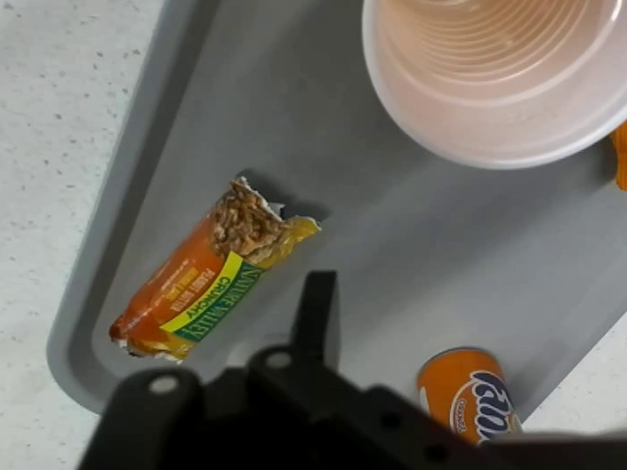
Point x=13, y=399 and the wrapped granola bar at pixel x=204, y=285 sit about 173 mm from each other.
The wrapped granola bar at pixel x=204, y=285 appears at a camera distance of 344 mm.
In this image, the depth of point x=238, y=325 is roughly 398 mm.
Measured from the camera, point x=360, y=97 is 312 mm away.
